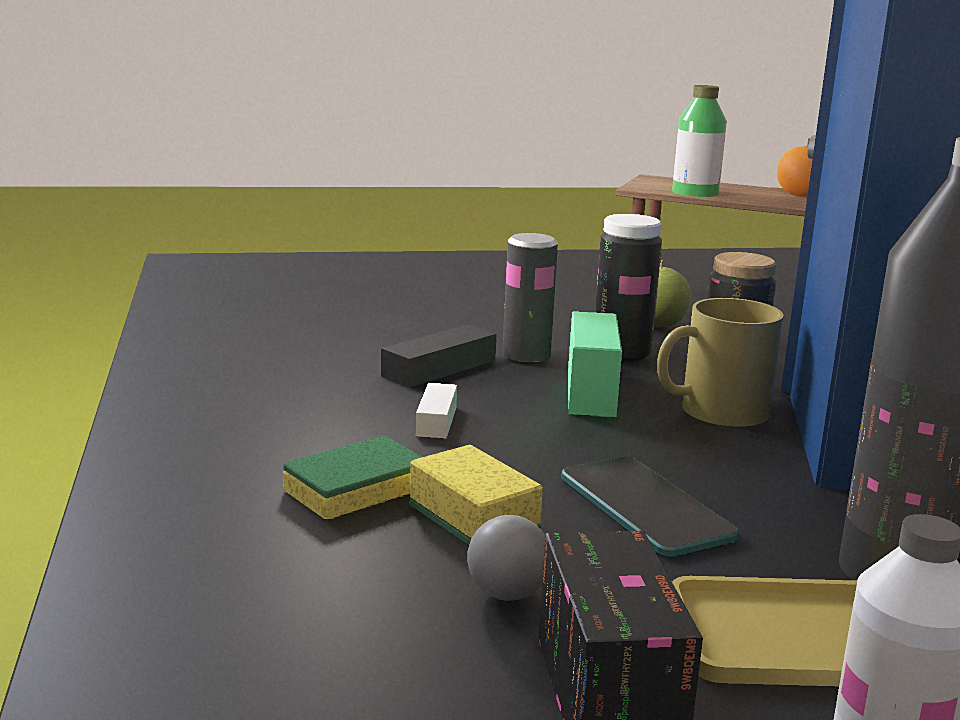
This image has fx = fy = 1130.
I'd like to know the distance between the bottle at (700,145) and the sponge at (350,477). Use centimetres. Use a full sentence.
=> In the real scene, the bottle at (700,145) and the sponge at (350,477) are separated by 69.1 cm, point to point.
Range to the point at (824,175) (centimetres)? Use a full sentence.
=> The camera depth at the point at (824,175) is 105.4 cm.
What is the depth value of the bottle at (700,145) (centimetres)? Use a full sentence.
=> The camera is separated from the bottle at (700,145) by 134.7 cm.
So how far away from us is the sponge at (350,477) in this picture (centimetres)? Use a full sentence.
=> From where the picture was taken, the sponge at (350,477) is about 87.4 cm away.
